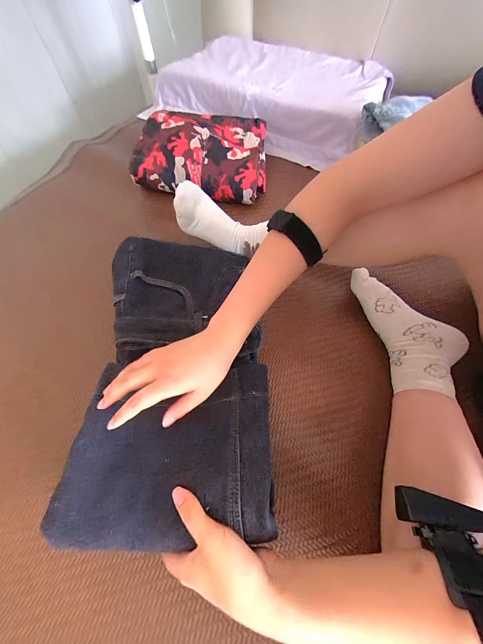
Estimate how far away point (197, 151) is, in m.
0.53
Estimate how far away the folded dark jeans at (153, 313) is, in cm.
32.3
